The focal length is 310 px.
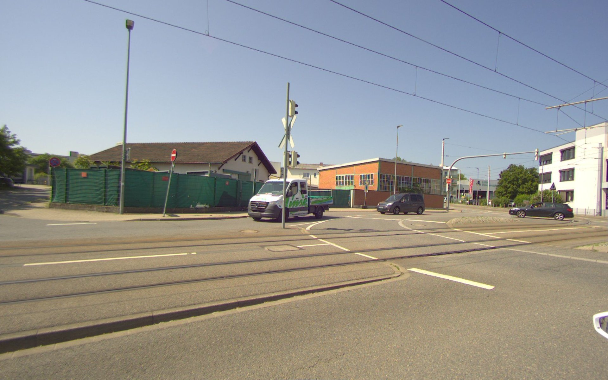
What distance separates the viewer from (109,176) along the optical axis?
1628 cm

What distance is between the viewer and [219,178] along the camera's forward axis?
65.7 feet

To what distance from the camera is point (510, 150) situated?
3400 cm

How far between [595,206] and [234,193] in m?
47.6

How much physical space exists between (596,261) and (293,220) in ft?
35.9

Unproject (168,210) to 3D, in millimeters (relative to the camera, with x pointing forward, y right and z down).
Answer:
(17385, -7671, 969)

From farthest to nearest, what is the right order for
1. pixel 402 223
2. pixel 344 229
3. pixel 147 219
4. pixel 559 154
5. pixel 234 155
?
pixel 559 154 → pixel 234 155 → pixel 402 223 → pixel 147 219 → pixel 344 229

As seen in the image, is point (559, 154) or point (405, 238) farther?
point (559, 154)

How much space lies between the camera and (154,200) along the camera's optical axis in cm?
1711

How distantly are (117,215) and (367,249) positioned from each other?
41.1 ft

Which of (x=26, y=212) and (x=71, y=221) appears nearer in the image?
(x=71, y=221)

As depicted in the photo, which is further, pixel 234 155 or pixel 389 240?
pixel 234 155

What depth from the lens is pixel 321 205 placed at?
19.6m

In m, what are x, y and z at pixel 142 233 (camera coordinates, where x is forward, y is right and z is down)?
(10.06, -5.30, 1.27)

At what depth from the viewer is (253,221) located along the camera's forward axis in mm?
14599

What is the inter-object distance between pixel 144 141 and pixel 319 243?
4439 cm

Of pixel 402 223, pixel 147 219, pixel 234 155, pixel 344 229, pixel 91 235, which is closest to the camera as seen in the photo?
pixel 91 235

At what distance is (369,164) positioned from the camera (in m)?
38.7

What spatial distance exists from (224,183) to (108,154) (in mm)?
28063

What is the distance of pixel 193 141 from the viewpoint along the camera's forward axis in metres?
42.0

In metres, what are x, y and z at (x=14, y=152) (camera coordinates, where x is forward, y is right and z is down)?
(46.90, -43.86, -5.77)

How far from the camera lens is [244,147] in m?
39.2

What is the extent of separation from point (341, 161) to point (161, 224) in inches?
1305
